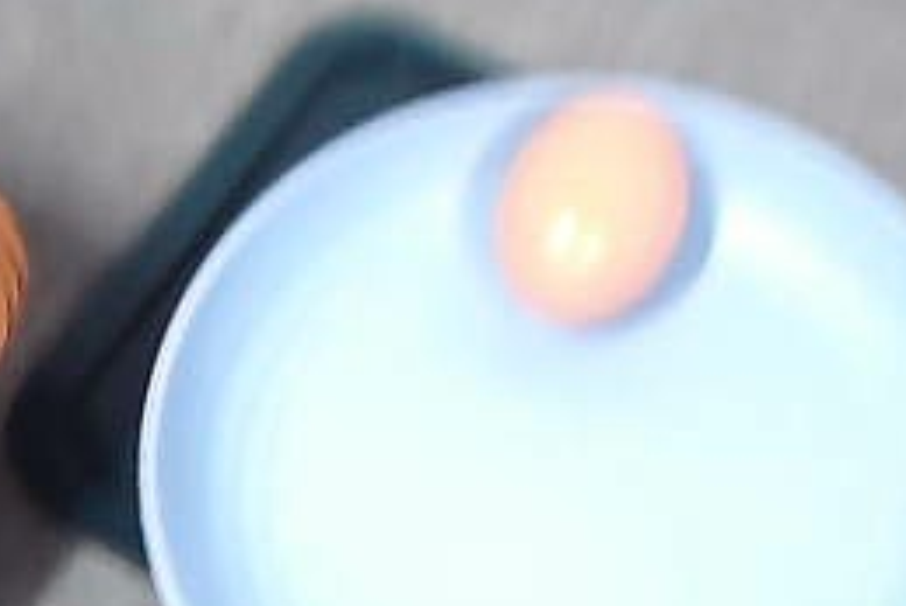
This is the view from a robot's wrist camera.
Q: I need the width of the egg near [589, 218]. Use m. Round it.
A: About 0.04 m, judging by the image.
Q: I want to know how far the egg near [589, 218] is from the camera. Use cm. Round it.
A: 36 cm, roughly.
